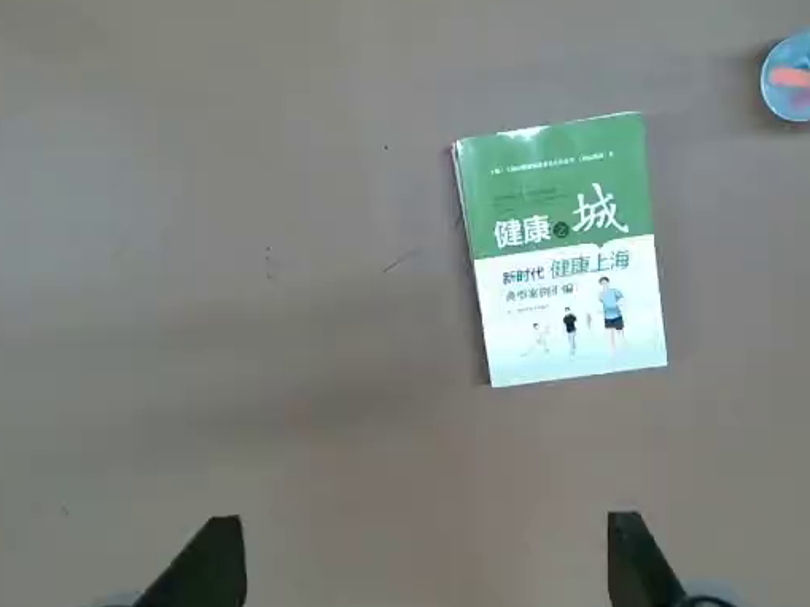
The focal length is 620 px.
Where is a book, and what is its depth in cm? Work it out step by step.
Position in the image: (552, 195)
Edge pixels: (547, 126), (579, 376)
Span in pixels = sqrt((579 - 547)^2 + (376 - 126)^2) = 252 px
True span: about 23.9 cm
Distance = focal length * true span / span in pixels = 620 * 23.9 / 252 = 58.8 cm
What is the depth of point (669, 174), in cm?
61.4
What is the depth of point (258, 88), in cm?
59.8
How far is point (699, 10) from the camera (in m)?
0.592
